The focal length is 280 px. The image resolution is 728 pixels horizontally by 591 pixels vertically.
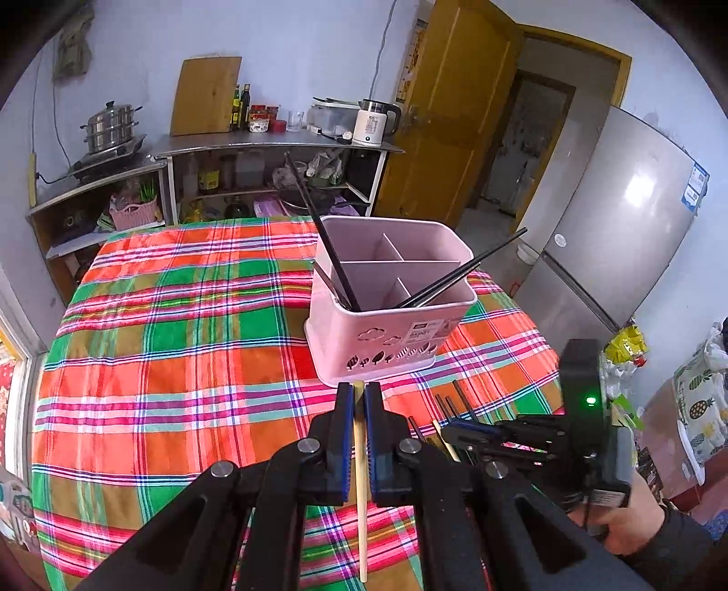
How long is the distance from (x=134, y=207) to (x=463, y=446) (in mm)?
1296

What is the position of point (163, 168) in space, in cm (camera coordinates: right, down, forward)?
(-77.1, -58.5, 77.2)

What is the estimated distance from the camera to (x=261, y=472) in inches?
2.80

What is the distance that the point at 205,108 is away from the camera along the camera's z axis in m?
0.939

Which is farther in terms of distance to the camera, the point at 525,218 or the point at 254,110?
the point at 525,218

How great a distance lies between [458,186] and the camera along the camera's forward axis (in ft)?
5.856

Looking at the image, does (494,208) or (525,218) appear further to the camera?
(494,208)

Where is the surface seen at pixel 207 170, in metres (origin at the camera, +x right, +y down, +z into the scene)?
(-0.792, -0.762, 1.137)

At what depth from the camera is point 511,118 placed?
242.1cm

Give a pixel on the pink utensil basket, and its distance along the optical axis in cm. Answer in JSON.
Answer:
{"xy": [387, 318], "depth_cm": 22.7}

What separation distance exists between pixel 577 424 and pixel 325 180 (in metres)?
1.660

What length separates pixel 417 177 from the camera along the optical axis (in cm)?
156.5

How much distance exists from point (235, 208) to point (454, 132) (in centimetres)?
141.0

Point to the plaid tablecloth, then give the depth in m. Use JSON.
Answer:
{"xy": [181, 341], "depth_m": 0.266}

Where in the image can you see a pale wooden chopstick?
(361, 477)

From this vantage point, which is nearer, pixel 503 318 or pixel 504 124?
pixel 503 318

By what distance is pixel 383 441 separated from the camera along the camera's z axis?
0.270 ft

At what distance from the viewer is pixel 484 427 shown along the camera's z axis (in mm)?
225

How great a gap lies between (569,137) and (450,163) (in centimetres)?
165.7

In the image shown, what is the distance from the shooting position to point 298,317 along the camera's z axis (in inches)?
13.03
